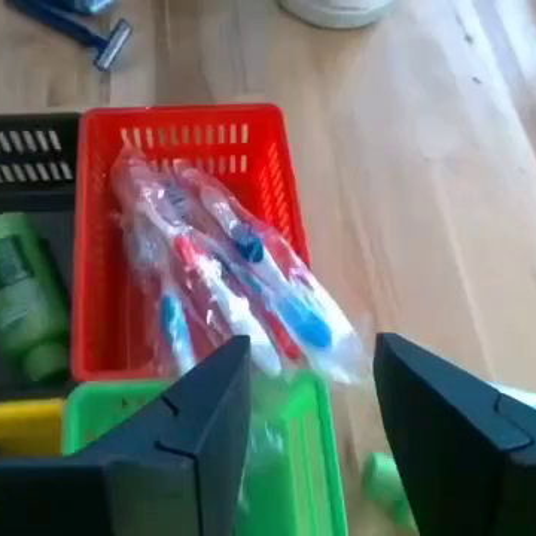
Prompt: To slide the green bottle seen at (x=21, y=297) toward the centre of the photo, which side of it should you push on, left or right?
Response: left

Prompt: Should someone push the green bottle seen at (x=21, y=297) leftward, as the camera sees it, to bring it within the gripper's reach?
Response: no

